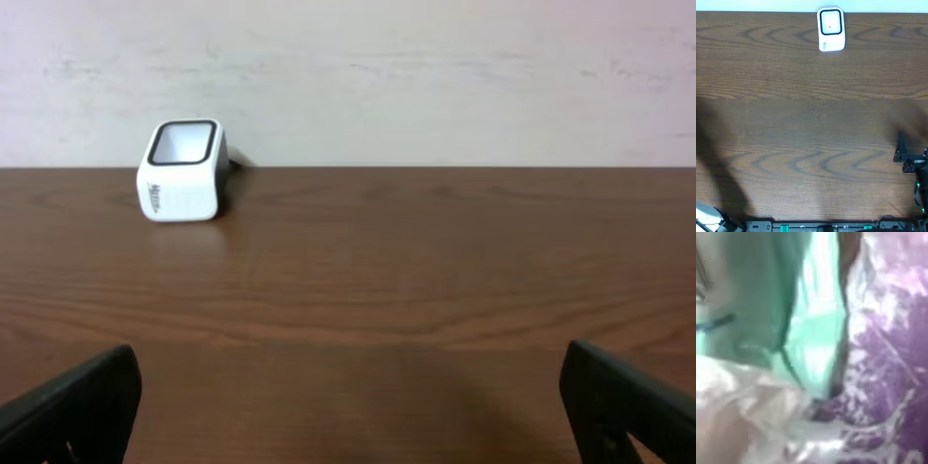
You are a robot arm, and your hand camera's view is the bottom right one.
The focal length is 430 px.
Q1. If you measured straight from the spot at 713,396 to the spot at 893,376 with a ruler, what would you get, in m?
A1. About 0.036m, straight-line.

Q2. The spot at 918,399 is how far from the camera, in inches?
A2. Depth: 2.8in.

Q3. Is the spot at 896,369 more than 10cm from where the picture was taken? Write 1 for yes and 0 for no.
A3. 0

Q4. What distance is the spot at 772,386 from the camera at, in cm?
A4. Estimated at 8.3cm.

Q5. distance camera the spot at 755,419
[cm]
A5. It's 8.2cm away.

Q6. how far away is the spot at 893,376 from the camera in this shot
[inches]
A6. Close to 2.8in.

